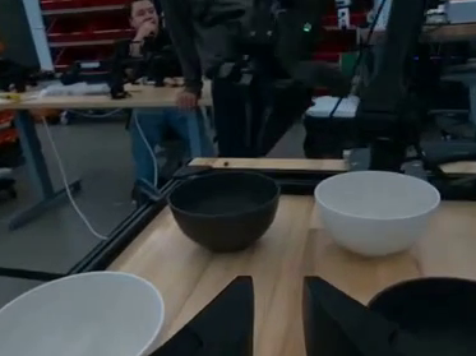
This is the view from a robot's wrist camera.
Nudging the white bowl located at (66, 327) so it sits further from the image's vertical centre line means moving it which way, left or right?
left
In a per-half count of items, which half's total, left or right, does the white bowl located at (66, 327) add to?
left
